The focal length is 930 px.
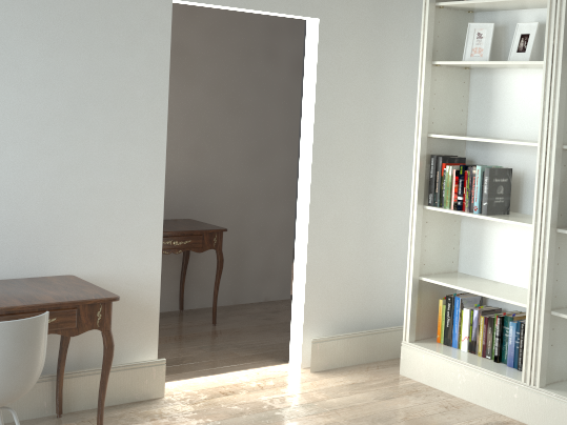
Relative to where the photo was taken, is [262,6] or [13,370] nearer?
[13,370]

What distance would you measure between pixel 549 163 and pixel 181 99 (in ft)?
9.90

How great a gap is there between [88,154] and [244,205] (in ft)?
8.28

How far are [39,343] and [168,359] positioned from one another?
209cm

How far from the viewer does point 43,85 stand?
14.5 ft

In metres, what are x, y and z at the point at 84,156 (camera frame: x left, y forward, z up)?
(0.94, 4.56, 0.27)

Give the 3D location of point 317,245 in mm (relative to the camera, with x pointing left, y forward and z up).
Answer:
(-196, 5395, -190)

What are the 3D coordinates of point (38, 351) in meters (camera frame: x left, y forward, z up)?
(0.88, 3.52, -0.50)

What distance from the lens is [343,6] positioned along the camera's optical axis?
5286mm

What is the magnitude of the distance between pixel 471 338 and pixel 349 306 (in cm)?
81

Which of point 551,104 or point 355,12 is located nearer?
point 551,104

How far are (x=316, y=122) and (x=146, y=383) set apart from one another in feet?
5.51

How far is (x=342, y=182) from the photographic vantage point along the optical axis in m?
5.44

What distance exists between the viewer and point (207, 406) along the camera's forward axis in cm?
473

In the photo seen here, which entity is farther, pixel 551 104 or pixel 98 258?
pixel 98 258

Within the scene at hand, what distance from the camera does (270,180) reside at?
710 centimetres

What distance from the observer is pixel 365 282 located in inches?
222

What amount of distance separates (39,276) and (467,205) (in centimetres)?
221

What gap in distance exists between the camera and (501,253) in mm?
5199

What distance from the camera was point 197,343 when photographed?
5926mm

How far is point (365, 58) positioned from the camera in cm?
542

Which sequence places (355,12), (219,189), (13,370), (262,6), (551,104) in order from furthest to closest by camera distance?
(219,189)
(355,12)
(262,6)
(551,104)
(13,370)

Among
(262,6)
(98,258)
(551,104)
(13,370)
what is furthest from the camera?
(262,6)
